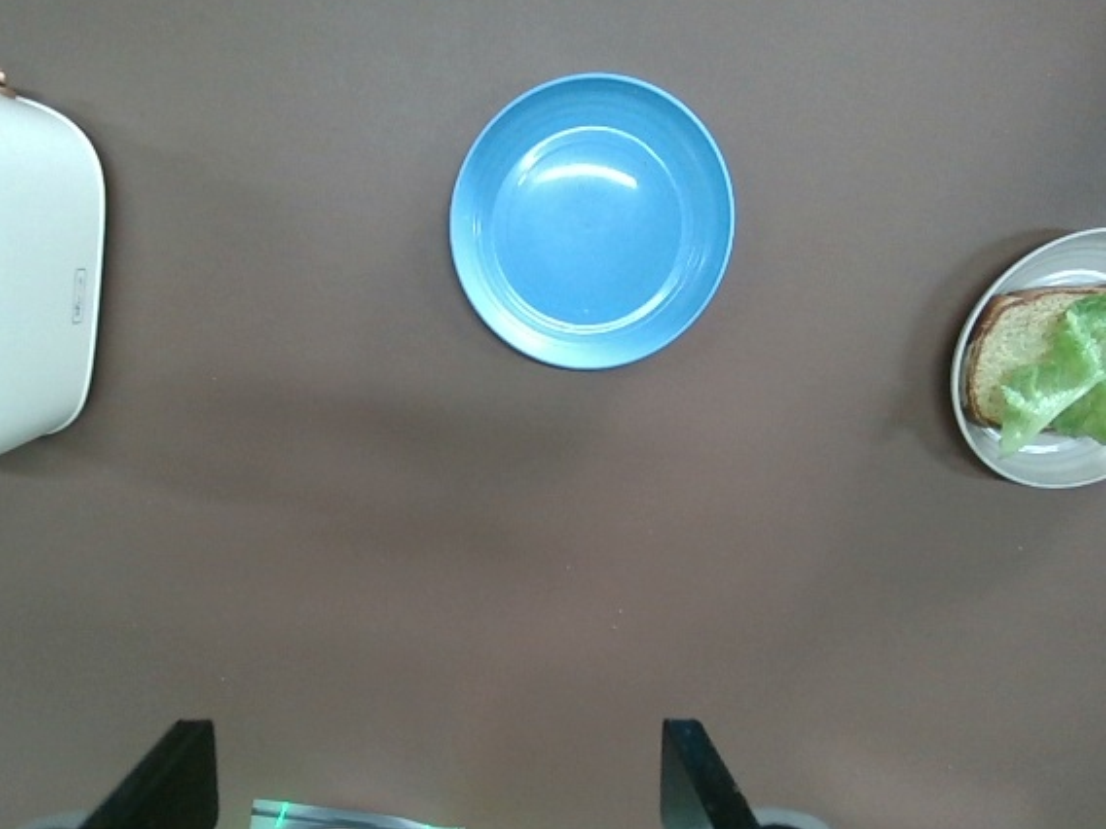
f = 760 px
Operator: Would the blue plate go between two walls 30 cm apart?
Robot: Yes
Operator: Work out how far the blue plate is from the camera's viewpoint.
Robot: Close to 54 cm.
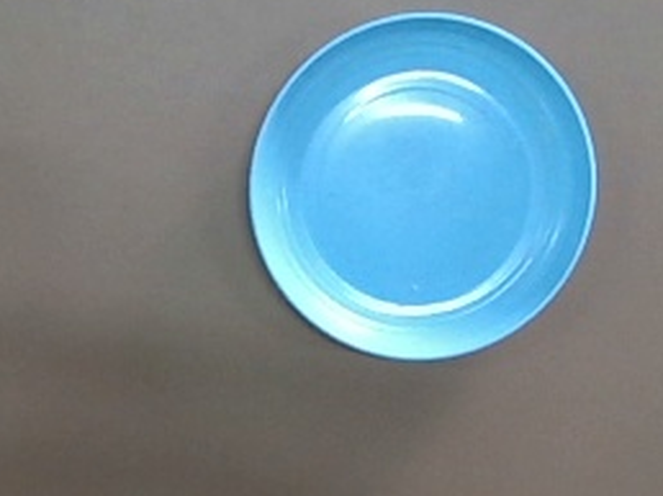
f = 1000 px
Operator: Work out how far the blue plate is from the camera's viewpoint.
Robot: Close to 59 cm.
